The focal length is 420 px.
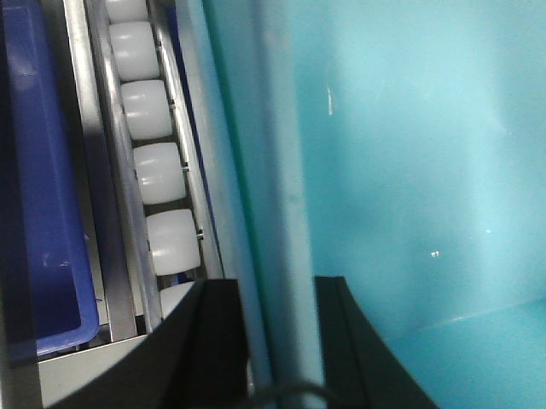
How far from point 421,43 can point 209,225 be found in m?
0.143

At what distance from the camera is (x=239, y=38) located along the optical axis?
7.8 cm

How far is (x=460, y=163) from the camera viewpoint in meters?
0.215

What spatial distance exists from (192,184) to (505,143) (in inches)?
6.64

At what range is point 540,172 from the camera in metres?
0.230

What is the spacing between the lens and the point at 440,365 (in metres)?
0.207

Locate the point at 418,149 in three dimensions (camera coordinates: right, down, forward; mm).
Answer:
(77, -18, 210)

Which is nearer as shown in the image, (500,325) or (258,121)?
(258,121)

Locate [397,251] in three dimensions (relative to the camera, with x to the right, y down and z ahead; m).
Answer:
(0.068, 0.034, 0.213)

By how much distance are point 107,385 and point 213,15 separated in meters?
0.076

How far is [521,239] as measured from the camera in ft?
0.750

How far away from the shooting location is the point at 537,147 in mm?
227

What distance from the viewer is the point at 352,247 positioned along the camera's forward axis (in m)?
0.211

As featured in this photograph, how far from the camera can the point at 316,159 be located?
207 mm

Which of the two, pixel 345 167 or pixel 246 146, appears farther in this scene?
pixel 345 167

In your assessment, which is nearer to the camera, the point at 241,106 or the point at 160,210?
the point at 241,106

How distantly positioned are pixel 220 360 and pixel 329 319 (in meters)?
0.024

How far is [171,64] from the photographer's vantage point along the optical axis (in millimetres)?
255

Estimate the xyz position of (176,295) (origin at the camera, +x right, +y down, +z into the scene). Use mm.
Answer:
(-46, 58, 223)

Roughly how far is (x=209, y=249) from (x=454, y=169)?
135mm

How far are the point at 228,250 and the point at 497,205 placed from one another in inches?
7.35
